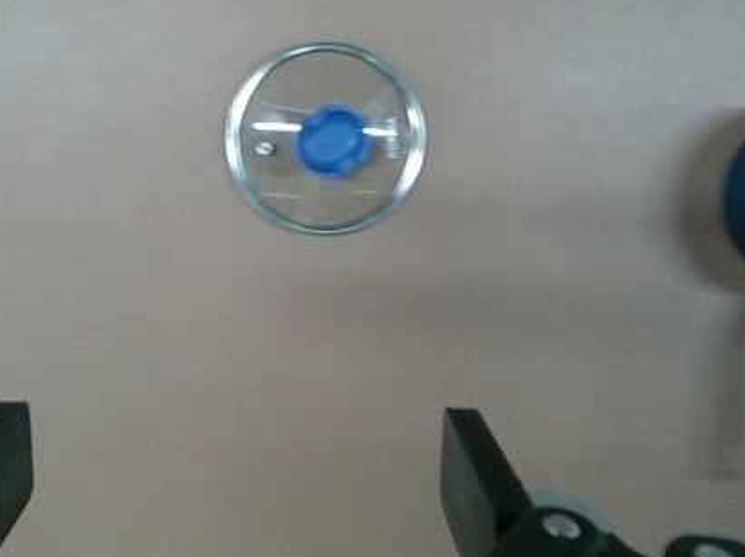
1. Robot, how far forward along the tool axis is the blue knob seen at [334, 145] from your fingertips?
roughly 41.9 centimetres
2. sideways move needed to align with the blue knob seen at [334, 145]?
right by 5.3 centimetres
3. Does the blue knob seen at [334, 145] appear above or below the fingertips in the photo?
above
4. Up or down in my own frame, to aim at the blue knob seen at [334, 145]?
up
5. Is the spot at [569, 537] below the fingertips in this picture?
yes
